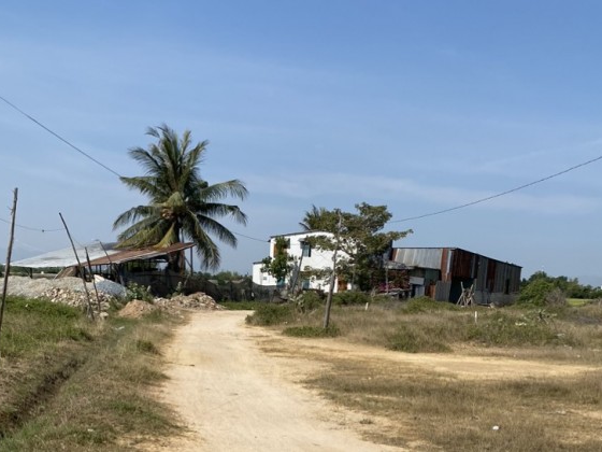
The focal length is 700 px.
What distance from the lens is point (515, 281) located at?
232 feet

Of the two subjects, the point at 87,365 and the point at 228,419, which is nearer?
the point at 228,419

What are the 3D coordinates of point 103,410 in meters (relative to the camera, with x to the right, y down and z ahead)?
(-2.74, 2.57, 9.65)

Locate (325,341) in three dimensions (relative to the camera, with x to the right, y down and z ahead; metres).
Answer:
(0.81, 3.90, 23.76)

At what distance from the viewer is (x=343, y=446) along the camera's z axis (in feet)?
29.4

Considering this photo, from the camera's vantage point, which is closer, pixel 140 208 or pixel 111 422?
pixel 111 422

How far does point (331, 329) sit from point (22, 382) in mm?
15306

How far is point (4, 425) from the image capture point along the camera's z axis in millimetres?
8873

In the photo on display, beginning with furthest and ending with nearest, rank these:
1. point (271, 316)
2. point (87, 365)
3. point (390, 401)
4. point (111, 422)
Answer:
point (271, 316) → point (87, 365) → point (390, 401) → point (111, 422)

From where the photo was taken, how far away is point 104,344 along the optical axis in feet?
62.5

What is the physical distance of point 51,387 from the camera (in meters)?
12.0

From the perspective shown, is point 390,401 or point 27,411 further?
point 390,401

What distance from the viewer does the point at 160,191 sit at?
44.6m

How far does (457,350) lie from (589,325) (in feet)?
31.1

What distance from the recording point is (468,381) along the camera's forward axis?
14891 mm

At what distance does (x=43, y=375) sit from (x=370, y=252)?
35.2 meters

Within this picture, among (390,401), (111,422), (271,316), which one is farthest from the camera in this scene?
(271,316)

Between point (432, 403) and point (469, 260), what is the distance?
4634 centimetres

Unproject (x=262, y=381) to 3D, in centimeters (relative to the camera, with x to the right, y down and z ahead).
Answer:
(-80, 327, 1475)

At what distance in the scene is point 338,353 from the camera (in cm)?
2053

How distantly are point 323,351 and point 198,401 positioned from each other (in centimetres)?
932

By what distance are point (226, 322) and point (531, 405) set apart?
2030 cm

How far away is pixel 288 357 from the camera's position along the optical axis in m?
19.2
